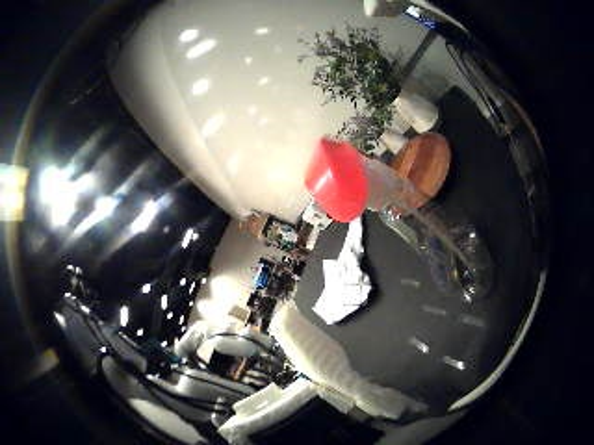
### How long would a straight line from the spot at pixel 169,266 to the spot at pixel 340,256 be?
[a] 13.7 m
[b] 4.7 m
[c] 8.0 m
[b] 4.7 m

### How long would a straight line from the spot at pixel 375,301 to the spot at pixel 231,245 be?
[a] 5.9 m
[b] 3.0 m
[a] 5.9 m

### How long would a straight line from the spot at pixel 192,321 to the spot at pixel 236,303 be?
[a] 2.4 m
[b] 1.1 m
[a] 2.4 m

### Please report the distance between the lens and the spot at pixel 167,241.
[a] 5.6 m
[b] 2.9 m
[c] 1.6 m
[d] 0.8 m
[b] 2.9 m

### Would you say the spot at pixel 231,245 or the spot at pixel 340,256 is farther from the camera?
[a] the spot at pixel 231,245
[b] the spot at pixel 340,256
[a] the spot at pixel 231,245

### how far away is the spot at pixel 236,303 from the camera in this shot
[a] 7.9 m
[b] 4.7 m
[b] 4.7 m

